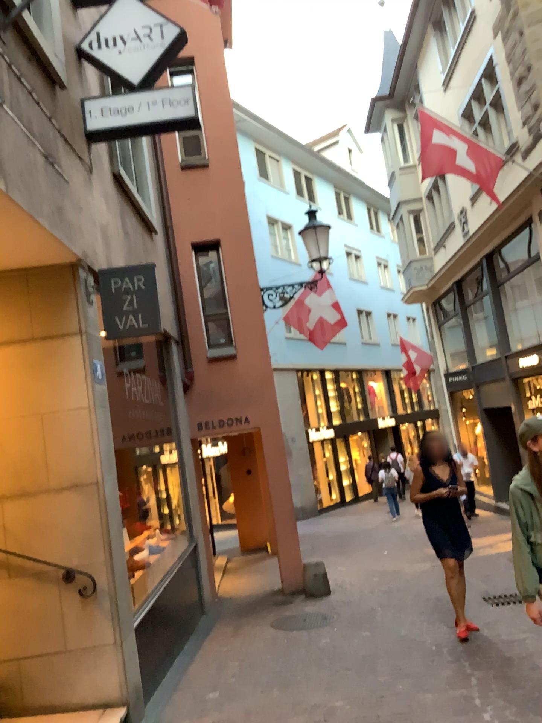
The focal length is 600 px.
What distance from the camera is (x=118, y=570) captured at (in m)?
3.89

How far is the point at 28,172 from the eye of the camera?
3.23 m

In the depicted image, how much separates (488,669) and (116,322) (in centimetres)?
347

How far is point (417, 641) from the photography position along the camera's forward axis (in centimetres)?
475

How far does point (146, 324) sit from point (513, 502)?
2.57m

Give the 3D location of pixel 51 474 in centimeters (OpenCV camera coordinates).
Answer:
(-143, 79, 395)

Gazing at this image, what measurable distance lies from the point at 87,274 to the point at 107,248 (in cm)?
35

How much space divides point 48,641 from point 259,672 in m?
1.68

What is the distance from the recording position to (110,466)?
4.08m

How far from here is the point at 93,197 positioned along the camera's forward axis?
4441mm

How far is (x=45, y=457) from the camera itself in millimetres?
3965

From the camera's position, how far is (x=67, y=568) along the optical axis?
387 cm

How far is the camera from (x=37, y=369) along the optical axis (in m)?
4.02

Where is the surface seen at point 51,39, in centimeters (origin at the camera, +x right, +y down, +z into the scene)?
(-143, -205, 395)

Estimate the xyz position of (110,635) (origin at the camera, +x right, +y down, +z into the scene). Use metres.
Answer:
(-1.01, 1.78, 3.82)

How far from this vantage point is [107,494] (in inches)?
156
